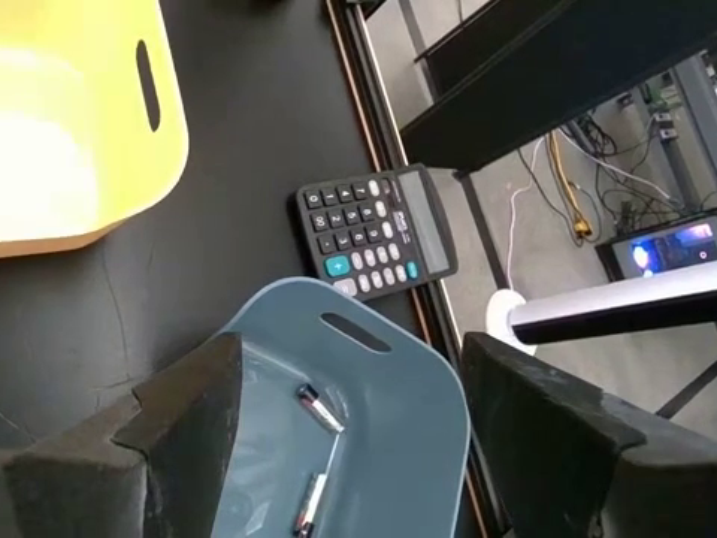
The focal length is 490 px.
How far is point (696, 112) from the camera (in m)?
2.993
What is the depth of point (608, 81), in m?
1.299
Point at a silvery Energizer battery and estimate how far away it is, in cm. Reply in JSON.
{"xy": [306, 393], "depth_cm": 40.6}
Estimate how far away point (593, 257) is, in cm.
257.9
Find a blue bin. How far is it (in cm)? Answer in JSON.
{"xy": [383, 380], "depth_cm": 38.3}
